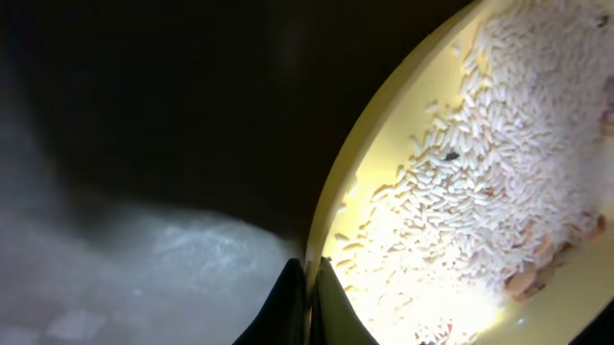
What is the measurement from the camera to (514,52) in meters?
0.106

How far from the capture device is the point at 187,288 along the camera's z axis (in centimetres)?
10.0

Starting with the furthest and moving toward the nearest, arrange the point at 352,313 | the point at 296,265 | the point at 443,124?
the point at 443,124, the point at 296,265, the point at 352,313

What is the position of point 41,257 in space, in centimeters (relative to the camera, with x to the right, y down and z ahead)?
(-7.0, 2.3, 8.2)

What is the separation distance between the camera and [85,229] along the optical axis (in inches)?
3.29

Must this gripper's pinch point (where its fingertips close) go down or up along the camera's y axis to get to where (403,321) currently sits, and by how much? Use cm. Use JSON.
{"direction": "down", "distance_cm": 3.0}

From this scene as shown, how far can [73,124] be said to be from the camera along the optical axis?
0.073m

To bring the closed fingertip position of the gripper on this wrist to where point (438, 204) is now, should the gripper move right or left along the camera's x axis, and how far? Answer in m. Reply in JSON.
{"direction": "right", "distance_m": 0.052}

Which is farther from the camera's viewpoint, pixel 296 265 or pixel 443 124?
pixel 443 124

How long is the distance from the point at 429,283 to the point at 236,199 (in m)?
0.092

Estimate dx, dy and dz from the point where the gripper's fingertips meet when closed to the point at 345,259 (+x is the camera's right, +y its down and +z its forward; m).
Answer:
(0.015, -0.004, 0.015)

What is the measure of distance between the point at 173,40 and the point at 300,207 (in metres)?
0.061

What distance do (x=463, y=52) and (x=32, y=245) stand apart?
13.7cm

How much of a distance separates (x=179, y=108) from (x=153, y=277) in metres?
0.053

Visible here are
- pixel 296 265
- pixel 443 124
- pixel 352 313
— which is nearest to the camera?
pixel 352 313

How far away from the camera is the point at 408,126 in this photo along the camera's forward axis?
0.103 meters

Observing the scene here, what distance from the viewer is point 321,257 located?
92 mm

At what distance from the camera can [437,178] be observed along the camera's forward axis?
11.5cm

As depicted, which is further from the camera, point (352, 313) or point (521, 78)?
point (521, 78)

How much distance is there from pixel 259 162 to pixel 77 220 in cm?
5.1

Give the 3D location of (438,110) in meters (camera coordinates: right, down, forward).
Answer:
(0.046, -0.021, 0.105)

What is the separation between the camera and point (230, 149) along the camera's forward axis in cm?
8.9

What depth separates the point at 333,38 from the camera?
0.084 m

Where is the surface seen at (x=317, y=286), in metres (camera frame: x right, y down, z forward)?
(0.003, 0.028, 0.075)

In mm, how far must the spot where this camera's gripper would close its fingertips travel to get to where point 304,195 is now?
28

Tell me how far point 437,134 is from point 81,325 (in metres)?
0.130

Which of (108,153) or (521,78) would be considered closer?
(108,153)
